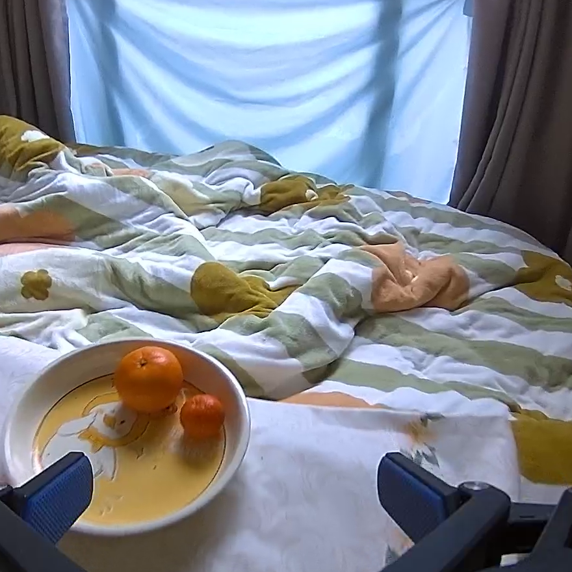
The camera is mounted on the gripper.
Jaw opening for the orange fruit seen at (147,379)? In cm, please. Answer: 5.6 cm
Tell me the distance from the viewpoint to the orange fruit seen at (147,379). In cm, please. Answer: 38.3 cm
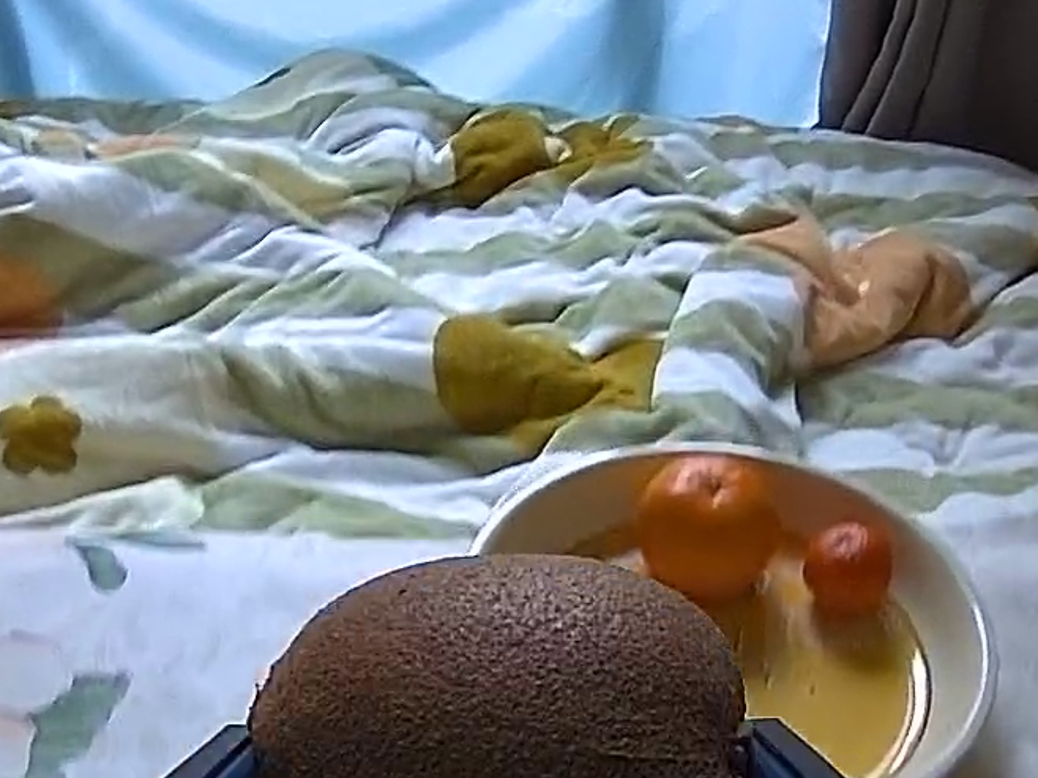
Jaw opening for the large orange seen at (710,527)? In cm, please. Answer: 5.3 cm
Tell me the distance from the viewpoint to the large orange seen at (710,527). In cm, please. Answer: 43.4 cm
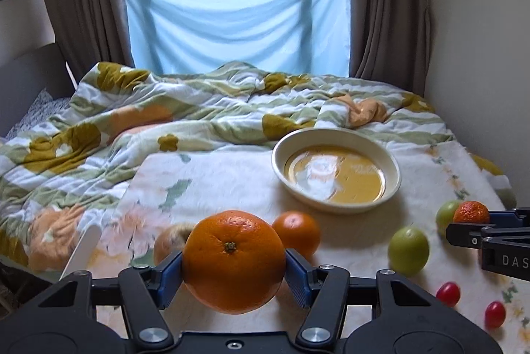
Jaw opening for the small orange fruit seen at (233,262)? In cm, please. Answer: 5.1 cm
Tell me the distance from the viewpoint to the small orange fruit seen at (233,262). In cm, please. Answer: 12.1 cm
